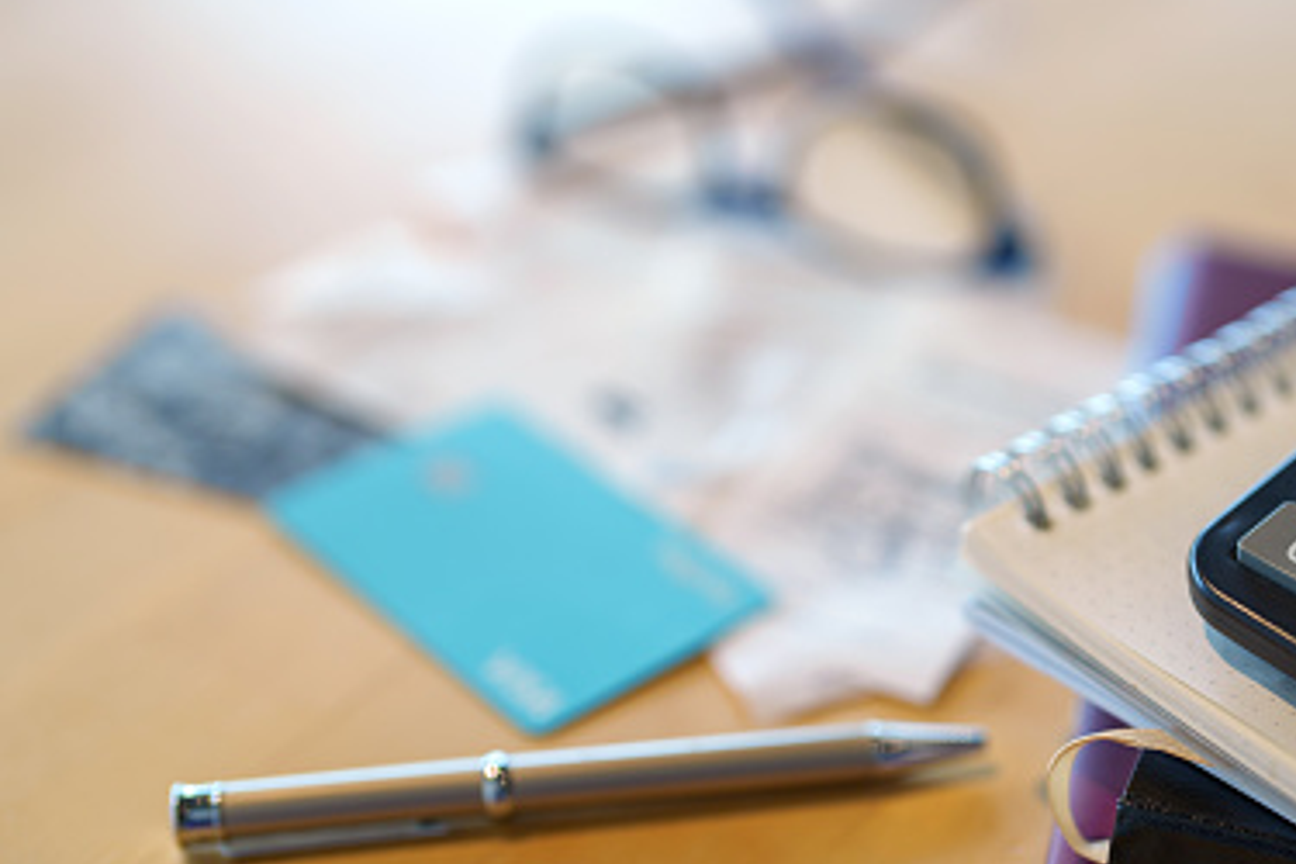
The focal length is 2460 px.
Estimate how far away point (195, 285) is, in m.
0.484
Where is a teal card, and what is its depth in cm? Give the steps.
Pixel: (516, 565)
Edges: (288, 489), (717, 634)
Span in pixels = √((717 - 288)² + (634 - 489)²) = 453 px
Physical span ≈ 7.8 cm
Depth = focal length · physical span / span in pixels = 2460 · 7.8 / 453 = 42.4 cm
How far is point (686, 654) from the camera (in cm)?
41.0
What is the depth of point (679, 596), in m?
0.419
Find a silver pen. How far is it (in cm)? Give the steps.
Pixel: (537, 786)
Edges: (171, 820), (979, 737)
Span in pixels = √((979 - 171)² + (820 - 737)²) = 812 px
Physical span ≈ 12.4 cm
Depth = focal length · physical span / span in pixels = 2460 · 12.4 / 812 = 37.6 cm
